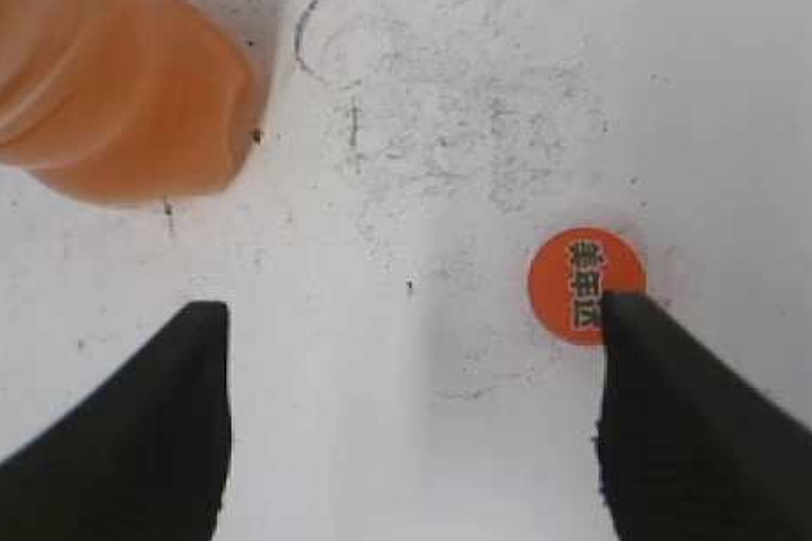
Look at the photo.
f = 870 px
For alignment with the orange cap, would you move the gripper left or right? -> Relative to my fingers, the orange cap is on my right.
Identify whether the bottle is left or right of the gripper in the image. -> Compared with the jaws, the bottle is off to the left.
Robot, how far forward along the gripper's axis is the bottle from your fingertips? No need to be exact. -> Moving straight along its axis, the tool tip reaches the level of the bottle after 2 in.
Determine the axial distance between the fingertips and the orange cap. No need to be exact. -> Ignoring sideways offset, the orange cap is ahead of the fingertips along the gripper's axis by 3 in.
